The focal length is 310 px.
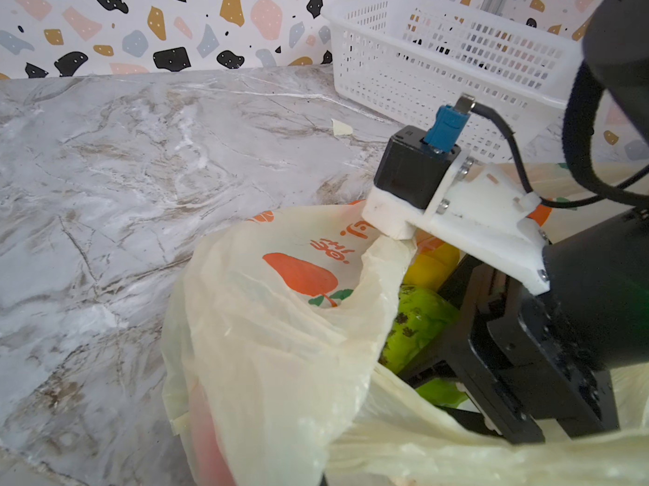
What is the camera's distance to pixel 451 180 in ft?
0.508

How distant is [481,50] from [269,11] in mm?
365

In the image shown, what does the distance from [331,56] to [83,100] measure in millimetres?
452

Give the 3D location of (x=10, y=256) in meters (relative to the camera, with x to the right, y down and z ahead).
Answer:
(-0.269, 0.011, 0.241)

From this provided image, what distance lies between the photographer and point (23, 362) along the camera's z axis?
0.194 metres

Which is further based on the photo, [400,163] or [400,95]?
[400,95]

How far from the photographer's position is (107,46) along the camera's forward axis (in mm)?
469

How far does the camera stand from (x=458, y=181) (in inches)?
6.45

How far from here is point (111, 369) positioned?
203 mm

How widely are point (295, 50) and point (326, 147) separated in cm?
29.3

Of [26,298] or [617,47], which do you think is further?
[26,298]

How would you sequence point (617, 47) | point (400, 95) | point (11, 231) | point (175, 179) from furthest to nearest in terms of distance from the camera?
point (400, 95)
point (175, 179)
point (11, 231)
point (617, 47)

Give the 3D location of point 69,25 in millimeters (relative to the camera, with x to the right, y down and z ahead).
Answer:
(-367, -292, 432)

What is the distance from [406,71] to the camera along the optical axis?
1.419 feet

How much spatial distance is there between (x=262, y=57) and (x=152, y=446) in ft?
1.983

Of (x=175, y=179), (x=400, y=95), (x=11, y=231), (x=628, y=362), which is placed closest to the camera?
(x=628, y=362)

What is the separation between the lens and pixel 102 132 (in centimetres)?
36.9

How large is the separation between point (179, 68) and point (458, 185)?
552 millimetres

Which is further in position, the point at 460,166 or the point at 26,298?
the point at 26,298

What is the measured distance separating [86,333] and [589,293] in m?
0.300

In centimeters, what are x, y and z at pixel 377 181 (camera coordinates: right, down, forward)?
(2.6, -2.9, 16.7)

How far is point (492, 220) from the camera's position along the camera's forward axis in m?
0.161

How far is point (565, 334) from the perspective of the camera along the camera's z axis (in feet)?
0.472
